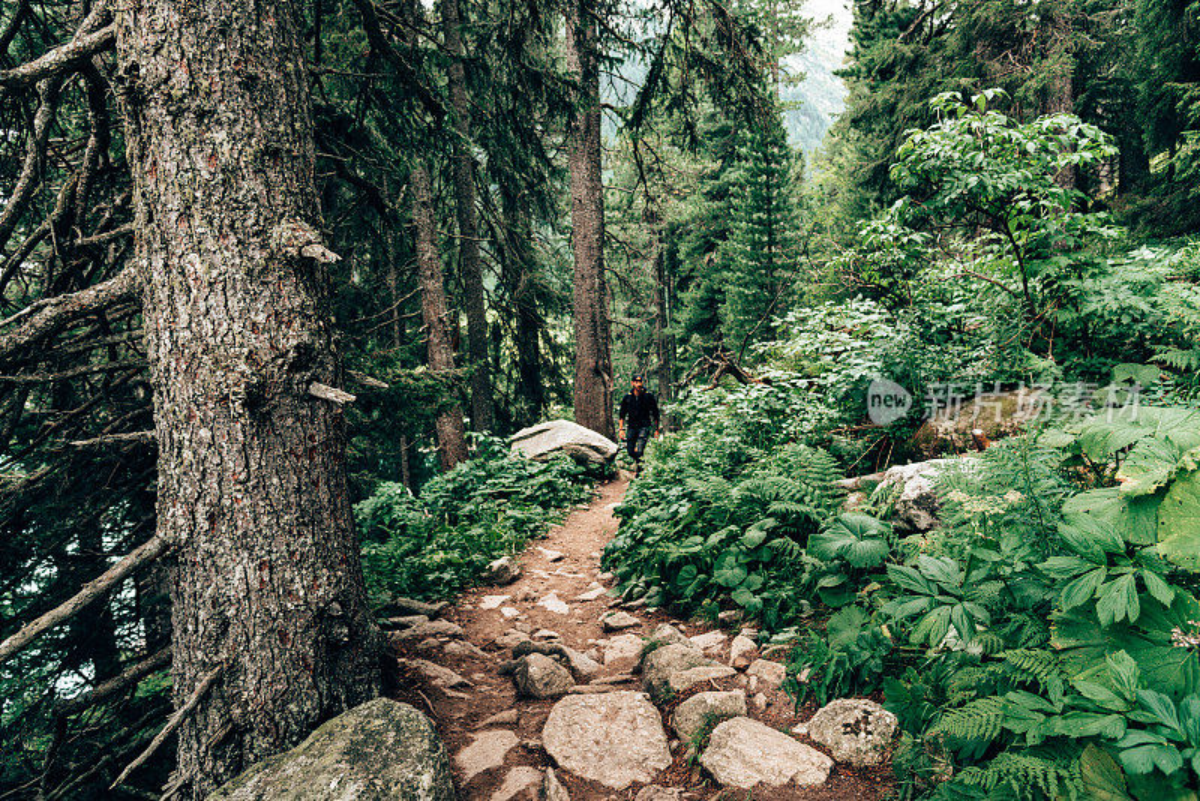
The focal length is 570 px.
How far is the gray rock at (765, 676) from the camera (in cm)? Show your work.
Opposite edges: (745, 674), (785, 674)
Actual span ≈ 23.6 cm
Span in pixels = 785 - 745 = 40 px
Depth = focal length × actual span / span in pixels = 570 × 23.6 / 40 = 336.3 cm
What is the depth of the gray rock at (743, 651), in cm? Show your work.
Opposite edges: (743, 634), (743, 669)
Actual span ≈ 22.3 cm
Span in pixels = 669 - 634 = 35 px
Depth = focal length × actual span / span in pixels = 570 × 22.3 / 35 = 363.2 cm
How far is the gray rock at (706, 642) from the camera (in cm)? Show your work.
Opposite edges: (692, 646), (727, 636)
Actual span ≈ 24.8 cm
Span in pixels = √((727 - 692)² + (646 - 636)²) = 36 px
Depth = focal length × actual span / span in pixels = 570 × 24.8 / 36 = 392.7 cm
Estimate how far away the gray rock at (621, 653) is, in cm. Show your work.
Opposite edges: (603, 651), (641, 651)
Actual span ≈ 28.2 cm
Span in pixels = 641 - 603 = 38 px
Depth = focal length × actual span / span in pixels = 570 × 28.2 / 38 = 423.0 cm
